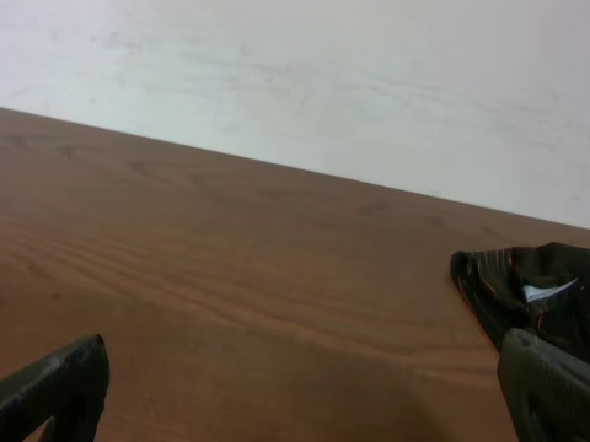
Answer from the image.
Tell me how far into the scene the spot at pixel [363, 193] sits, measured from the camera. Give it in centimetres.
Roughly 57cm.

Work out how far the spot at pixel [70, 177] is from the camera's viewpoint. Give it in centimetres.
Roughly 50cm.

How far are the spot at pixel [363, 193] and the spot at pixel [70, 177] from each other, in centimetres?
Roughly 39cm.

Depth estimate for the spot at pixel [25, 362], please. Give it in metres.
Roughly 0.27m.

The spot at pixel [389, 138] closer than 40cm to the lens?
No.

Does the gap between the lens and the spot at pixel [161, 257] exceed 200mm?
Yes.

